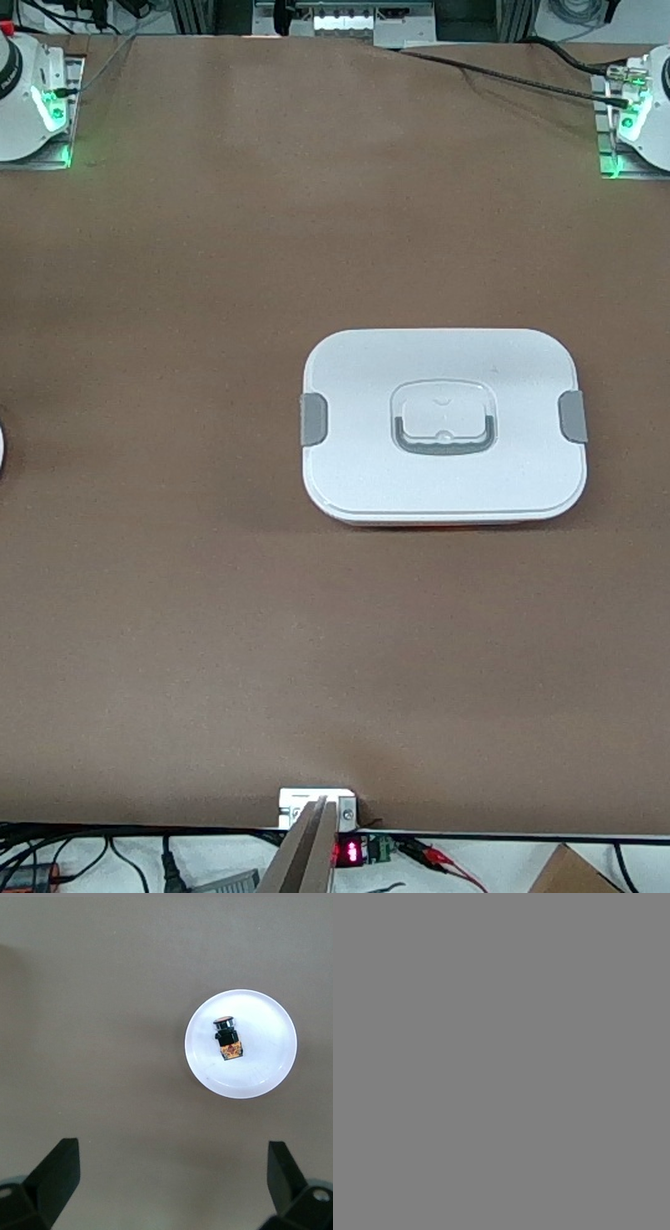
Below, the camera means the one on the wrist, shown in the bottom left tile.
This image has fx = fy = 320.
the switch at [227, 1037] axial distance ahead of gripper:
360mm
hand lateral shift for the switch at [227, 1037]:
right by 62mm
